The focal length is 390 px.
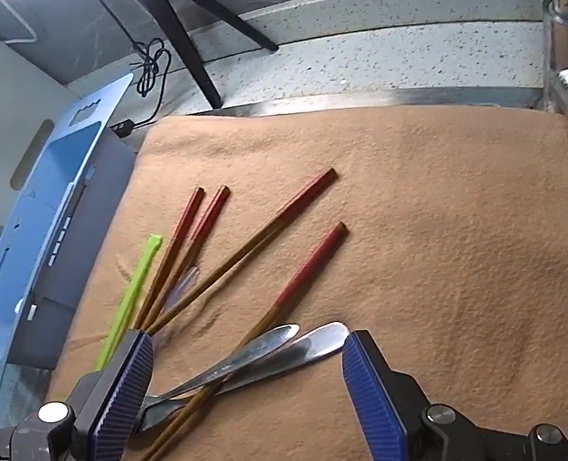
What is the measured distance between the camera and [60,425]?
64mm

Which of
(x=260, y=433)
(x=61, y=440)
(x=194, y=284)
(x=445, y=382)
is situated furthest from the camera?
(x=194, y=284)

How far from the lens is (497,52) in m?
0.281

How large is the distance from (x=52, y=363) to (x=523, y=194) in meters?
0.401

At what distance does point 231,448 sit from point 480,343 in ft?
0.484

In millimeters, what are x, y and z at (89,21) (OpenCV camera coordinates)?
(-274, -307, 452)

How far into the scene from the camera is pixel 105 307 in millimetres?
297

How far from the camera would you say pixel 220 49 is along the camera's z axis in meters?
0.450

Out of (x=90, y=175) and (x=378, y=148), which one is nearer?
(x=378, y=148)

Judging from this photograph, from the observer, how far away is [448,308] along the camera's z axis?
180 millimetres

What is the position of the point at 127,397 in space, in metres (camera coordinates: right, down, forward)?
(-0.039, 0.042, 0.085)

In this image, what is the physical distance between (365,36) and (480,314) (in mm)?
306

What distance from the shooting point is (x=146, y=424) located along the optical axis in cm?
21.9

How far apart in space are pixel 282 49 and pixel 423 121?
24.5 cm

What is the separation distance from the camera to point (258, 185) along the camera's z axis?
10.95 inches

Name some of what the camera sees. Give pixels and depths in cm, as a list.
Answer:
- metal spoon handles [282, 347]: 21.3 cm

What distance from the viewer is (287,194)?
0.263m

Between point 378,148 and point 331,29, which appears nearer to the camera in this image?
point 378,148
